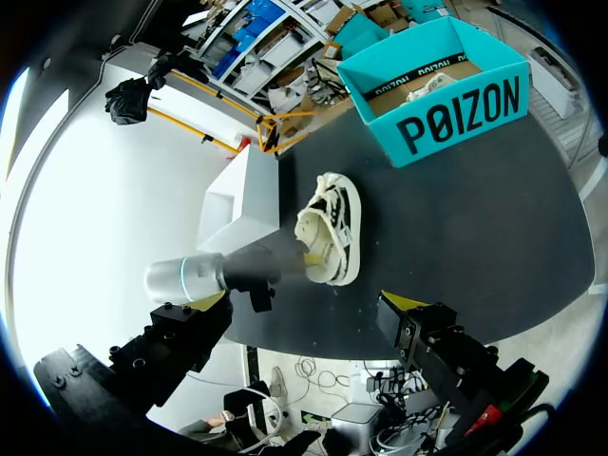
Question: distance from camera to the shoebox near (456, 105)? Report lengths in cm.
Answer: 22.4 cm

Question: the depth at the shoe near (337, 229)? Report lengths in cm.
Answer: 38.0 cm

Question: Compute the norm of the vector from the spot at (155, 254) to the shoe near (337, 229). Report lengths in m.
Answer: 1.592 m

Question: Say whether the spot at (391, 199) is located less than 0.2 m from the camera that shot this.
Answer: No

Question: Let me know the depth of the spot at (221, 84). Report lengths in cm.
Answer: 171.7 cm

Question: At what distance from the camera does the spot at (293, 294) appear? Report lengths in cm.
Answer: 51.3 cm

